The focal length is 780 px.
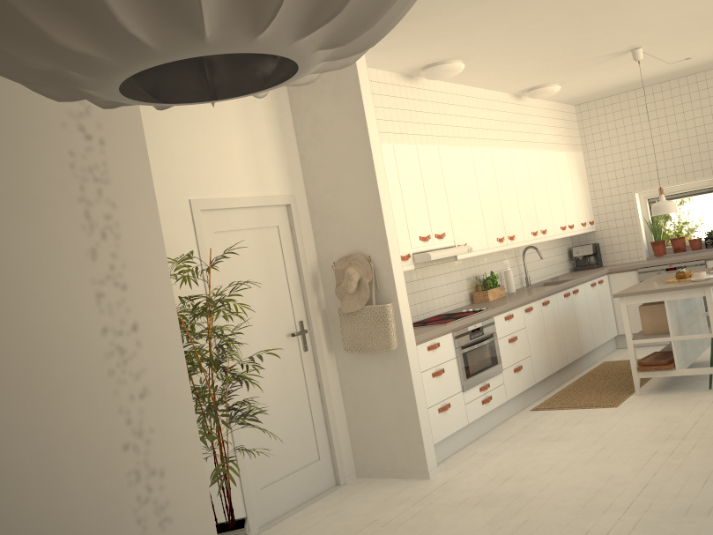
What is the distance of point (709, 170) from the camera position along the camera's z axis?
8.52 meters

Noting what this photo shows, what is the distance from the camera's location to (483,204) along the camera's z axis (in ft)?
22.9

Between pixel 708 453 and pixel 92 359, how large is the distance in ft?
12.9

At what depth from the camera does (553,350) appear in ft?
23.7

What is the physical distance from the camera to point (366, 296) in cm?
521

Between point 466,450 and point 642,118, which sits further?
point 642,118

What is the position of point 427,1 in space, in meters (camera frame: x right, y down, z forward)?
(0.41, -1.52, 4.46)

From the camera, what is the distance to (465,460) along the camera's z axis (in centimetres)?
544

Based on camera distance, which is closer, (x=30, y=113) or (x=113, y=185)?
(x=30, y=113)

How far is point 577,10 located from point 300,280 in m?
2.60

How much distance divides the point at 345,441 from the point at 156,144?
7.86ft

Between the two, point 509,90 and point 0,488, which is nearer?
point 0,488

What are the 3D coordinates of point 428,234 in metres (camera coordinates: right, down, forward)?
(0.57, -0.26, 6.13)

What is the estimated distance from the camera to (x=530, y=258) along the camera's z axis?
27.7 feet

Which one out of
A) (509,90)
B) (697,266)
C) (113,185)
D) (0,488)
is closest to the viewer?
(0,488)

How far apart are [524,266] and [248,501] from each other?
4435 mm

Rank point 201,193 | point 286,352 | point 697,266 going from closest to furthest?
point 201,193 → point 286,352 → point 697,266

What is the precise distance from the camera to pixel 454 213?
6.52m

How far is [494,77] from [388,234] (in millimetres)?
2468

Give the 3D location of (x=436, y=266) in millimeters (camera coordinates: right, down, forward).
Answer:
(703, -7, 6819)

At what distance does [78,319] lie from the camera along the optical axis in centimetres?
195

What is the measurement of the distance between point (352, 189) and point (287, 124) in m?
0.67

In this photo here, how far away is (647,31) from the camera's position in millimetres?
6106
